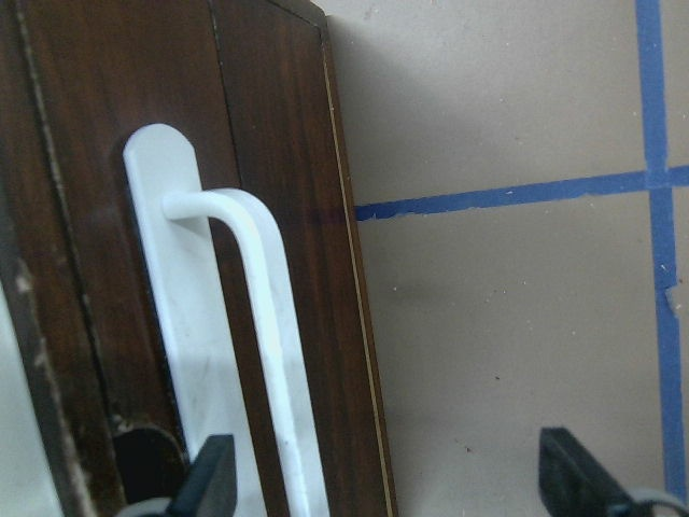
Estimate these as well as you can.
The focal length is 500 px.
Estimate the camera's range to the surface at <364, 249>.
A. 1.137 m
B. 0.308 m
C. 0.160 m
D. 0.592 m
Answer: B
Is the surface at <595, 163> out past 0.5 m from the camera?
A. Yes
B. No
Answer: B
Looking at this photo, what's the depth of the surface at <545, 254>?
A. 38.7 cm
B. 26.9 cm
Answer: B
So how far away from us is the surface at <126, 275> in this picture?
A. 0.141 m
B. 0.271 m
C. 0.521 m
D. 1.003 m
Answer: A
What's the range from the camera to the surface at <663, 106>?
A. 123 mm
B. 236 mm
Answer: B
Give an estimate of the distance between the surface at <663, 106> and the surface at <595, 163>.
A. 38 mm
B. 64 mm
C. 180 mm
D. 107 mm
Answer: A
